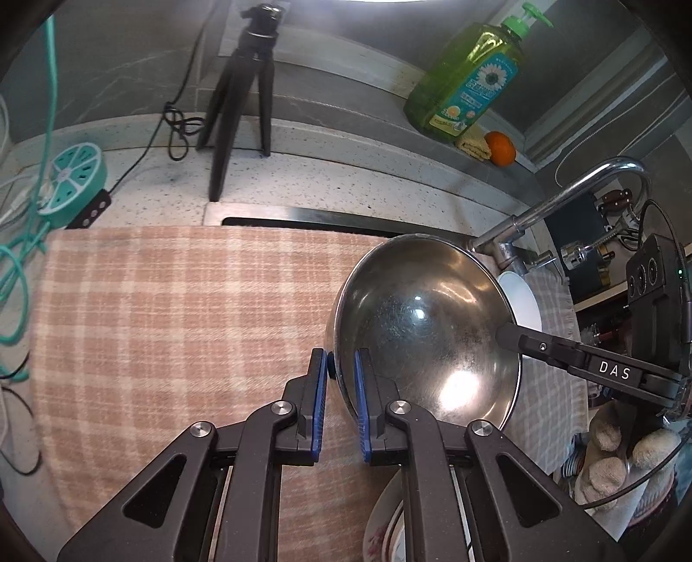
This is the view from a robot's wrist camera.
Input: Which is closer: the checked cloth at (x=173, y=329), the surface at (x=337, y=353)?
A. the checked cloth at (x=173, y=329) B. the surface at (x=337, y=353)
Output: B
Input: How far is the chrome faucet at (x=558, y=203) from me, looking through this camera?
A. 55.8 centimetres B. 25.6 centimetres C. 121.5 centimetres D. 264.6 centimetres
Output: B
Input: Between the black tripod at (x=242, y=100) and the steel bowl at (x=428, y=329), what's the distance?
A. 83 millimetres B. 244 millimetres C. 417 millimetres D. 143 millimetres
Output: B
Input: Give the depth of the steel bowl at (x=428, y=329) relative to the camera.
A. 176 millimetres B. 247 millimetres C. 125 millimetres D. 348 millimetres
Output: A
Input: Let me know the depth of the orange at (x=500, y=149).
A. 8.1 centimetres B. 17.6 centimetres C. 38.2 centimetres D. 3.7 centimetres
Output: C
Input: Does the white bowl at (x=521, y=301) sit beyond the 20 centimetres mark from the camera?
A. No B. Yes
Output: B
